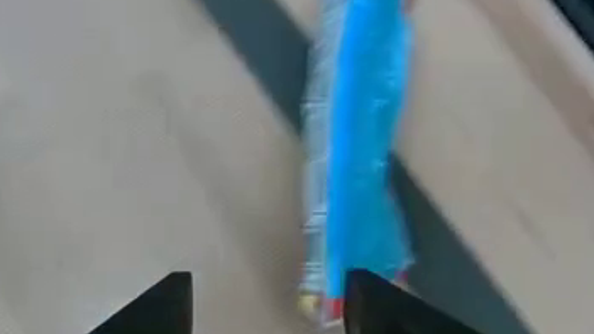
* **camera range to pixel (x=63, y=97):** 214mm
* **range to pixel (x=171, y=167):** 209mm
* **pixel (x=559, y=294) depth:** 200mm
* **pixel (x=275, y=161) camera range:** 209mm
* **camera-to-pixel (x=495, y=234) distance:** 203mm
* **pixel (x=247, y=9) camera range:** 219mm
